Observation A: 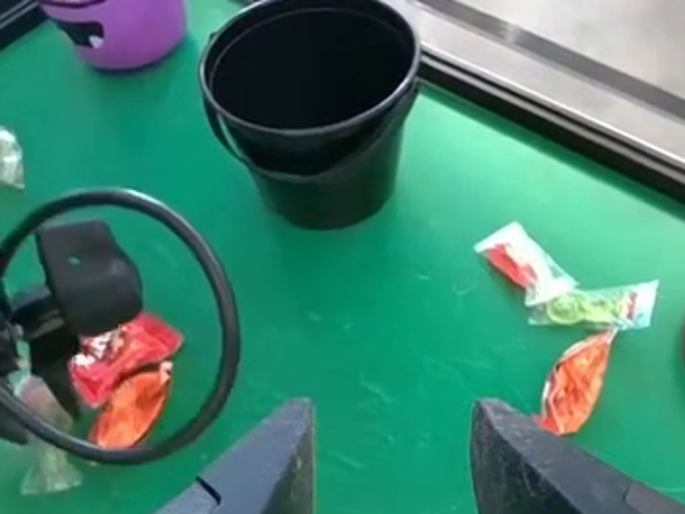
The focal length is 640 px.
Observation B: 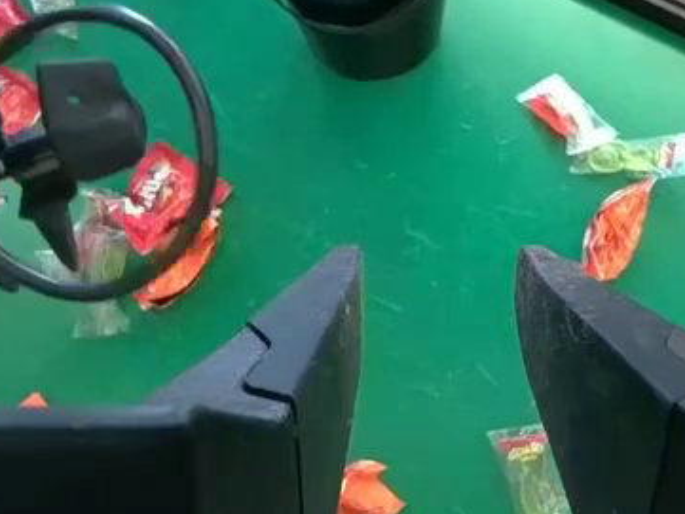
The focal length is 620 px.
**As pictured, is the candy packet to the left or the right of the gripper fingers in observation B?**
Right.

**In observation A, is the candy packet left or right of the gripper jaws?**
Right.

